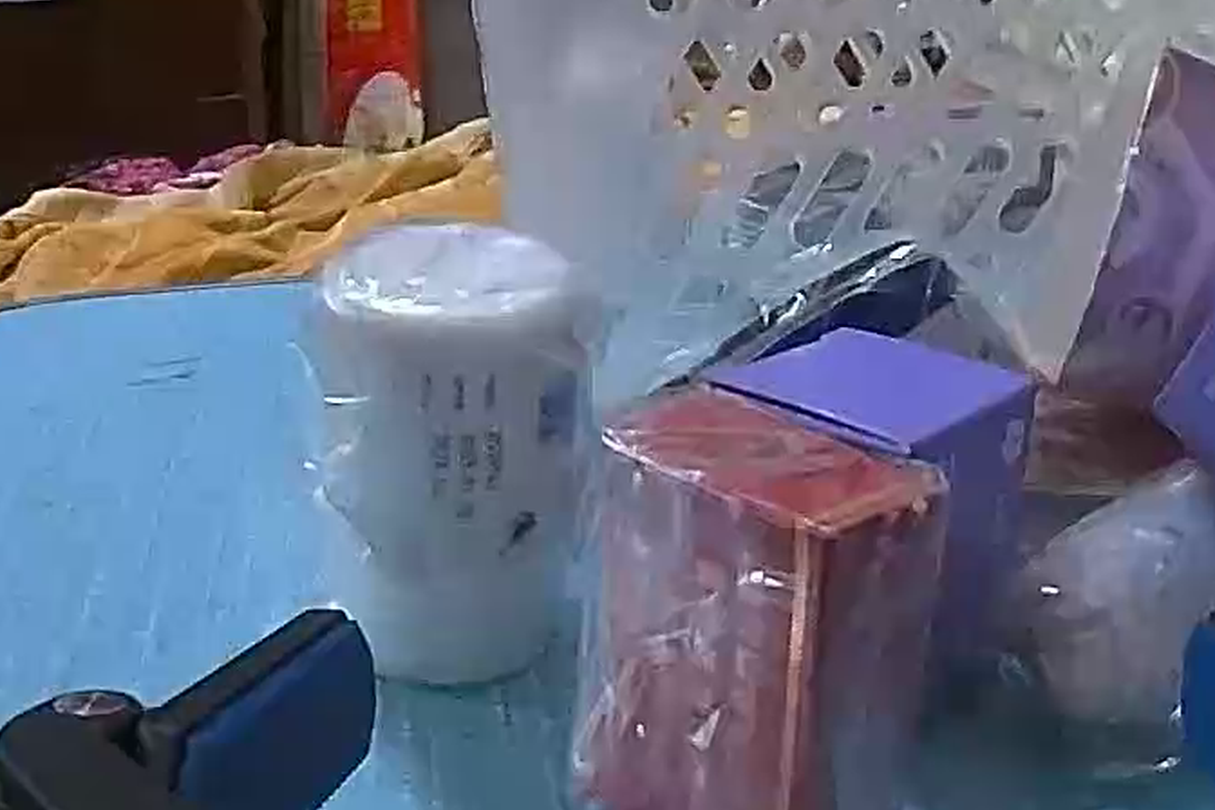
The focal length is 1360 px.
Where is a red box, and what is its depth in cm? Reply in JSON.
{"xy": [751, 644], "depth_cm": 15.3}
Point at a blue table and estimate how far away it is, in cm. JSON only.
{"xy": [89, 483], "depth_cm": 27.6}
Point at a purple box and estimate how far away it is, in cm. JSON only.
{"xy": [903, 429], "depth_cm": 16.7}
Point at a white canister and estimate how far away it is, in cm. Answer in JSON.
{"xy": [452, 449], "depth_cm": 18.9}
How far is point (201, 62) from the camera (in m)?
2.263
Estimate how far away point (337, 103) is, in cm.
251.2
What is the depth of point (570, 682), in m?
0.216
